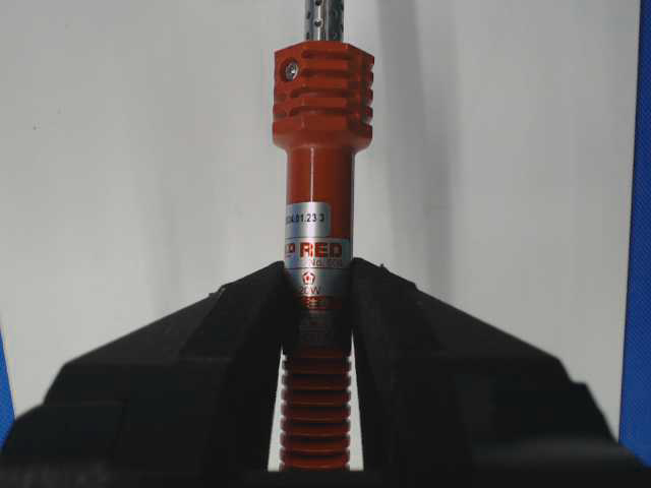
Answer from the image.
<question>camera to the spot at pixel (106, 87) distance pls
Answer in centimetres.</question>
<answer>Maybe 20.7 centimetres.</answer>
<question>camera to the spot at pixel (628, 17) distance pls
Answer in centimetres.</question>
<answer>Maybe 23.6 centimetres.</answer>
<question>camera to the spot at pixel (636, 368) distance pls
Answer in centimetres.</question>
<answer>Maybe 26.4 centimetres.</answer>
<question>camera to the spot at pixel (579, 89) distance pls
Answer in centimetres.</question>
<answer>Maybe 23.6 centimetres.</answer>
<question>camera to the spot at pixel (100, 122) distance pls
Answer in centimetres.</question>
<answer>Maybe 20.9 centimetres.</answer>
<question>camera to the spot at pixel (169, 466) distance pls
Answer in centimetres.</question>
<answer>Maybe 6.7 centimetres.</answer>
